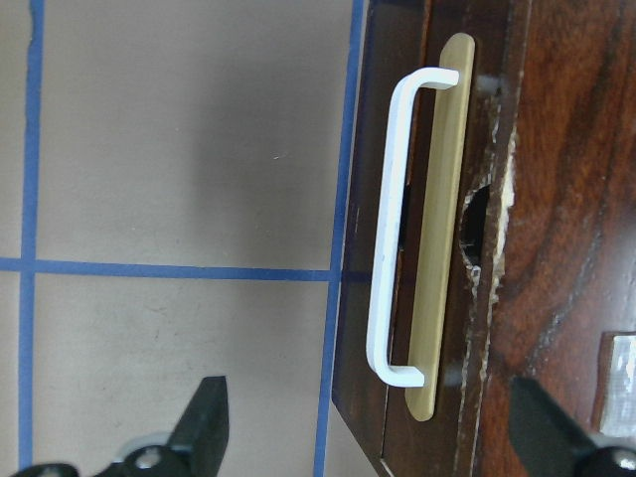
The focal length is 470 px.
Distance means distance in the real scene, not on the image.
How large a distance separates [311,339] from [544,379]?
22.9cm

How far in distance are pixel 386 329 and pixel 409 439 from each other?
0.077m

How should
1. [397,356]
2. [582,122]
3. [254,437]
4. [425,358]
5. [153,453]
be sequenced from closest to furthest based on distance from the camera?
[153,453]
[582,122]
[425,358]
[397,356]
[254,437]

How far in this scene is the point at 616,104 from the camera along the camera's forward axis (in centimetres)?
20.8

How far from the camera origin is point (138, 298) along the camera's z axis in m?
0.374

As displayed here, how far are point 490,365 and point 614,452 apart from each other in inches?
4.48

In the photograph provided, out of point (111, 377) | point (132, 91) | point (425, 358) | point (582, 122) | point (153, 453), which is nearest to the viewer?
point (153, 453)

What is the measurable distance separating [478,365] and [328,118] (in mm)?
250

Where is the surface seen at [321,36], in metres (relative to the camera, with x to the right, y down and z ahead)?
(-0.004, -0.166, 0.382)

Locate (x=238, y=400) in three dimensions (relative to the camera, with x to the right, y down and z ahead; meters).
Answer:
(-0.076, 0.142, 0.405)

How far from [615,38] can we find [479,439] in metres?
0.189

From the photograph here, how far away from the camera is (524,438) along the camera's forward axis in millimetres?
128

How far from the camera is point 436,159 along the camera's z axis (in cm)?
25.0

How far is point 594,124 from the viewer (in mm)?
206

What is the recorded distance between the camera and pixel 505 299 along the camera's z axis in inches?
8.07

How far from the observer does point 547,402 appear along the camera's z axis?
0.393 feet

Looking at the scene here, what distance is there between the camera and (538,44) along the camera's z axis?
194 millimetres

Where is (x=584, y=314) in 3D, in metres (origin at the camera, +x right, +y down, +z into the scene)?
(0.122, 0.036, 0.219)

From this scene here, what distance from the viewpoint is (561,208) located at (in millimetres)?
207

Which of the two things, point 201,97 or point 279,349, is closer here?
point 201,97

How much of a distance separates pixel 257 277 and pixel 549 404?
0.298 m

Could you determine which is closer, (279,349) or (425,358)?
(425,358)

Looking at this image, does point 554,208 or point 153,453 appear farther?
point 554,208
